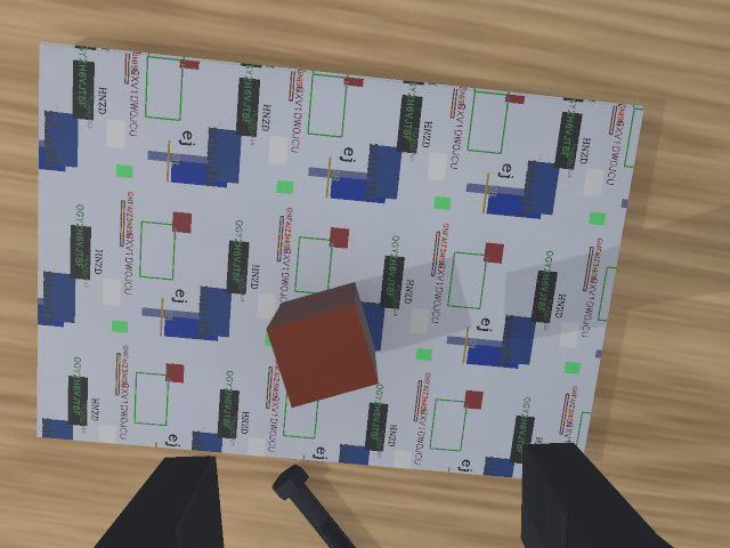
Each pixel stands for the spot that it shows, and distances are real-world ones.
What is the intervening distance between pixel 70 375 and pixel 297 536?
4.24 inches

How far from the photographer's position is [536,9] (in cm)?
20.0

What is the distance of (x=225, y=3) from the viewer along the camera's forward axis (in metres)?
0.198

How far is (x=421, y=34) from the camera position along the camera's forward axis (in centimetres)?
20.1

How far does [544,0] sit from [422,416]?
0.152 meters

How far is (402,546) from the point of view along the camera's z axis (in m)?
0.233

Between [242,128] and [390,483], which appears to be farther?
[390,483]

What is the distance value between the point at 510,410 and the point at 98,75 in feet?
0.597

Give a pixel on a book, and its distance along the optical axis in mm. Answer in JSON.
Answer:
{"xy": [310, 208], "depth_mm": 196}

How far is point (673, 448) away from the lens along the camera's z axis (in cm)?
22.8

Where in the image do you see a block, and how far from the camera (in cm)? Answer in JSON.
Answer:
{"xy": [323, 345], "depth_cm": 16.8}

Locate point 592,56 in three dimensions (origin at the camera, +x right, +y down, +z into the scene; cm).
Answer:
(8.0, -7.7, 20.3)

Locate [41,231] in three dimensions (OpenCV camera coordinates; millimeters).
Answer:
(-110, -15, 196)

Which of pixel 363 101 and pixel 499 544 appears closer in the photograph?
pixel 363 101

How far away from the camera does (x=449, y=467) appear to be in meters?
0.213

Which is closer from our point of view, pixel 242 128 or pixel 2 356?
pixel 242 128

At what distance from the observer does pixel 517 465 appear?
0.213m

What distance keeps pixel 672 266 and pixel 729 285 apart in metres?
0.024

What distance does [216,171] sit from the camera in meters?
0.194

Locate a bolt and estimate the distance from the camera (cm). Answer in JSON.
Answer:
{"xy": [310, 506], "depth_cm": 21.9}
